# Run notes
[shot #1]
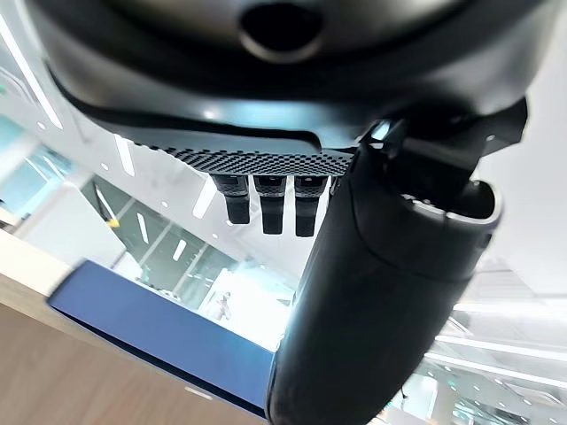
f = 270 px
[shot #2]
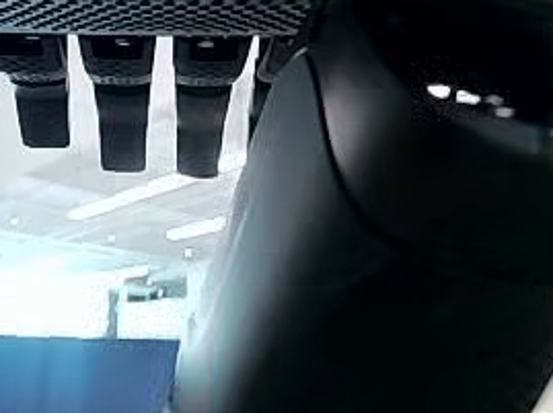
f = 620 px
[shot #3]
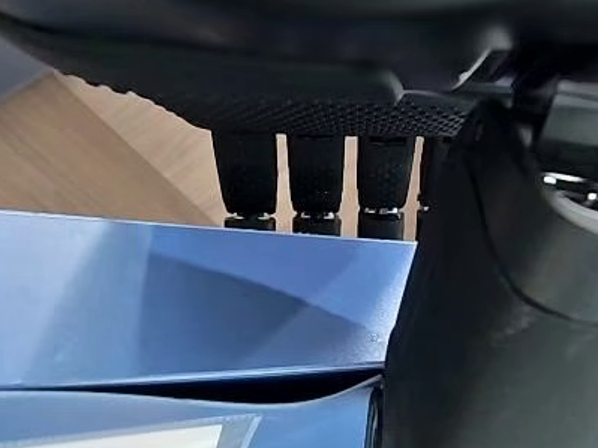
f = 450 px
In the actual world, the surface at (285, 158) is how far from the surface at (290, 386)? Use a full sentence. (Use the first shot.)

In the real scene, the surface at (285, 158) and the surface at (290, 386) are separated by 70 millimetres, point to point.

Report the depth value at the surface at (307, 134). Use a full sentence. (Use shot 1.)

The estimated depth of the surface at (307, 134) from the camera is 63 millimetres.

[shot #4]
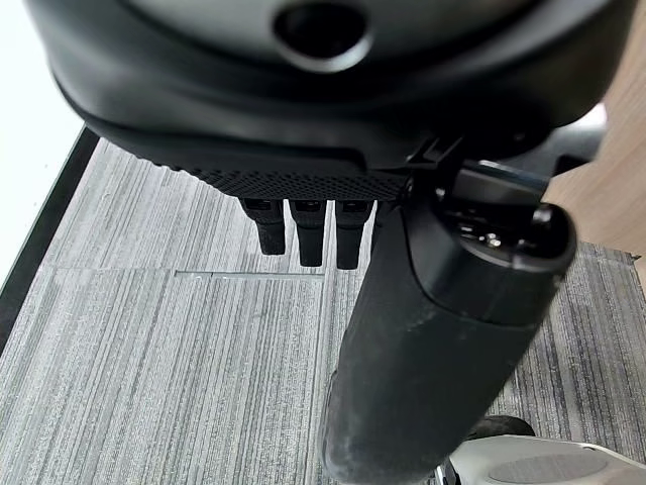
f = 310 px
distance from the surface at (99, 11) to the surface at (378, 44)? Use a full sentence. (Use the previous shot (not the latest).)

The vector from the surface at (99, 11) to the surface at (378, 44) has a length of 33 millimetres.

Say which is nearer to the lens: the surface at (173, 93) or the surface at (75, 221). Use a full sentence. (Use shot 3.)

Of the surface at (75, 221) and the surface at (173, 93), the one nearer the lens is the surface at (173, 93).

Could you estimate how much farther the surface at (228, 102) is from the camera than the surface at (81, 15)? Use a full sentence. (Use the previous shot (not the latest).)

The depth of the surface at (228, 102) exceeds that of the surface at (81, 15) by 32 millimetres.

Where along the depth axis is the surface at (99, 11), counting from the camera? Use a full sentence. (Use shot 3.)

The distance between the lens and the surface at (99, 11) is 56 millimetres.

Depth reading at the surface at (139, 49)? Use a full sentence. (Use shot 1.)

The distance from the camera to the surface at (139, 49) is 45 millimetres.

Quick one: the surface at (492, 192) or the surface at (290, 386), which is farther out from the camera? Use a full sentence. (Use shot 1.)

Depth comparison of the surface at (290, 386) and the surface at (492, 192): the farther is the surface at (290, 386).

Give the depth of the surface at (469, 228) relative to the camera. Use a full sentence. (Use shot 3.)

The depth at the surface at (469, 228) is 59 millimetres.

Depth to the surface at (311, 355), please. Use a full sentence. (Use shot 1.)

Relative to the camera, the surface at (311, 355) sits at a depth of 75 millimetres.

